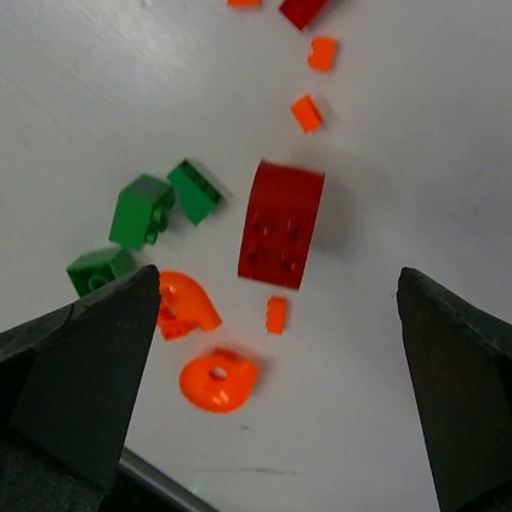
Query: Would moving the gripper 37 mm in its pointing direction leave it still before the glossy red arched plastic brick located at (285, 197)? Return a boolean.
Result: true
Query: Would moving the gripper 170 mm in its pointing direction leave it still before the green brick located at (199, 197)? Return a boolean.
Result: false
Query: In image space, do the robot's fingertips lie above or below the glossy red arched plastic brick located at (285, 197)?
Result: below
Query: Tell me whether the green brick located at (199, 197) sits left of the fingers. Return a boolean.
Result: true
